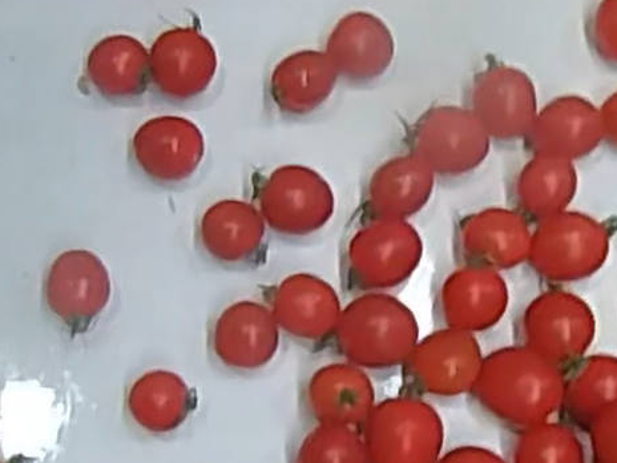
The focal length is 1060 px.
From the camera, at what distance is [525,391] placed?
436 mm

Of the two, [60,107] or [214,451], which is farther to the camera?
[60,107]

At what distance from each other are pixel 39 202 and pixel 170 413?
12.0 cm

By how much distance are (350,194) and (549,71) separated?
112 millimetres

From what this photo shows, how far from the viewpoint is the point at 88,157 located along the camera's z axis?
0.486 meters

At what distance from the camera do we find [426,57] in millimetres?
502

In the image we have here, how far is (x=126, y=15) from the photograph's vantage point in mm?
508

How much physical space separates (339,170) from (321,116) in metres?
0.028

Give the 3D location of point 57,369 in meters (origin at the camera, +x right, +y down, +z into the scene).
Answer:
(-0.109, 0.060, 0.453)

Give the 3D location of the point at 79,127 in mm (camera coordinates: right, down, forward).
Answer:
(-108, -49, 490)

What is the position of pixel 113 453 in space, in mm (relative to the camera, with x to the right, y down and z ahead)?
(-82, 94, 443)

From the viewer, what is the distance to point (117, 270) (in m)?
0.466

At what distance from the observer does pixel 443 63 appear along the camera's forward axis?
0.503 metres

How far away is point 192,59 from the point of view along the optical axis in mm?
481

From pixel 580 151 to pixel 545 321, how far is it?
0.081 meters

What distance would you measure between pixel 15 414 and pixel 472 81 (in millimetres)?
254

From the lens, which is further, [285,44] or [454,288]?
[285,44]

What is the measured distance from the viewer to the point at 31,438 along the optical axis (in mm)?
442

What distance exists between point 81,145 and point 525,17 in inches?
8.62

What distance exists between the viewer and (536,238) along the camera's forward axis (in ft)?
1.527
